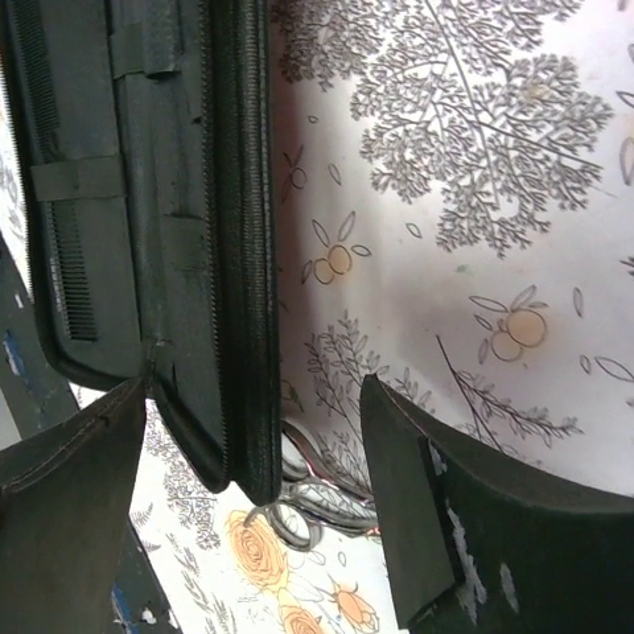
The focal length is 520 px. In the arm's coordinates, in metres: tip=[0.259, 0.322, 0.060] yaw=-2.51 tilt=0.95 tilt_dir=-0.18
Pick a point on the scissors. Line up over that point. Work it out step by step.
Scissors: pixel (317, 498)
Spot straight below the gripper: (256, 388)
Error right in the picture ≈ -0.010 m (measured parallel to the ground, though from here the point appears right of the landing spot)
Error up in the picture ≈ -0.062 m
Picture right, in the arm's axes = (cos(yaw), sin(yaw)) = (cos(-2.51), sin(-2.51)) = (-0.807, -0.590)
Picture up, in the arm's axes = (-sin(yaw), cos(yaw)) = (0.590, -0.807)
Move = error right · picture right + error up · picture up = -0.010 · (-0.807, -0.590) + (-0.062) · (0.590, -0.807) = (-0.029, 0.056) m
Target = tip + move = (0.259, 0.322) + (-0.029, 0.056) = (0.230, 0.378) m
Length of the move = √((-0.029)² + 0.056²) = 0.063 m
Lined up before moving (within 0.02 m)? 0.063 ≥ 0.02, so no
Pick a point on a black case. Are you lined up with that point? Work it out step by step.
Black case: pixel (139, 105)
Spot straight below the gripper: (256, 388)
Error right in the picture ≈ -0.094 m
Error up in the picture ≈ 0.090 m
Picture right, in the arm's axes = (cos(yaw), sin(yaw)) = (cos(-2.51), sin(-2.51)) = (-0.807, -0.590)
Picture up, in the arm's axes = (-sin(yaw), cos(yaw)) = (0.590, -0.807)
Move = error right · picture right + error up · picture up = -0.094 · (-0.807, -0.590) + 0.090 · (0.590, -0.807) = (0.129, -0.017) m
Target = tip + move = (0.259, 0.322) + (0.129, -0.017) = (0.388, 0.305) m
Length of the move = √(0.129² + (-0.017)²) = 0.130 m
Lined up (within 0.02 m)? 0.130 ≥ 0.02, so no
